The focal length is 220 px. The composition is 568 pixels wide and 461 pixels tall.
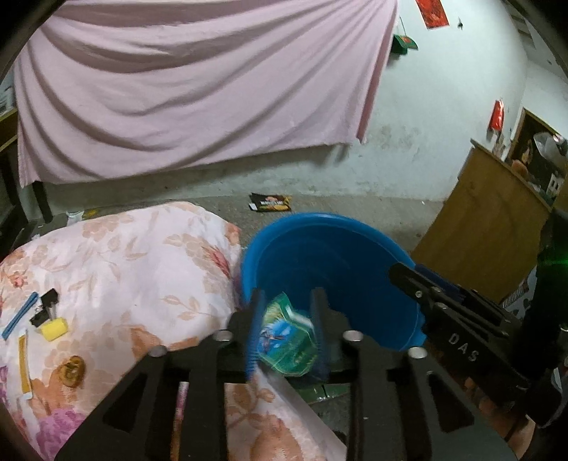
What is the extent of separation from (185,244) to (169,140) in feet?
2.462

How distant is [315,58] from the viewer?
0.678m

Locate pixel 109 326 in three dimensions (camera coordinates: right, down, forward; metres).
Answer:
(-0.144, 0.072, 0.124)

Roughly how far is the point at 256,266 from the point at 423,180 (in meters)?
1.876

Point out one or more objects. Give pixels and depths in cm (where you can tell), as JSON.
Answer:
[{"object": "wooden cabinet", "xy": [490, 230]}, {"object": "yellow block", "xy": [53, 327]}, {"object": "binder clip", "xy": [44, 309]}, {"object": "floral quilt", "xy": [124, 255], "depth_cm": 17.5}, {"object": "blue strip", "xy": [19, 315]}, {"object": "dark snack wrapper", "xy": [271, 203], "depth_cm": 115.7}]

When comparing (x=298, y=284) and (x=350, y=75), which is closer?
(x=298, y=284)

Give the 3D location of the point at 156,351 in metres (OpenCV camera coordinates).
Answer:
(-0.048, 0.042, 0.064)

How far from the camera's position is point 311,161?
45.26 inches

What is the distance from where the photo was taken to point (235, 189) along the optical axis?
1.118 meters

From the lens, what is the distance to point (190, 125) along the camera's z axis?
2.397 feet

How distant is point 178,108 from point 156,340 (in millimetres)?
868

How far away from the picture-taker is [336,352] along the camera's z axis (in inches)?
2.82

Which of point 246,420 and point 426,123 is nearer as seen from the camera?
point 246,420

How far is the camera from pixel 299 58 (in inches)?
26.52

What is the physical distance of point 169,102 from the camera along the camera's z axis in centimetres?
64.0

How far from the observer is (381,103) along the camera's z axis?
3.233 ft

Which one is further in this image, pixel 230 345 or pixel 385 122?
pixel 385 122

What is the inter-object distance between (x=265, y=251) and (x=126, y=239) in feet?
0.586
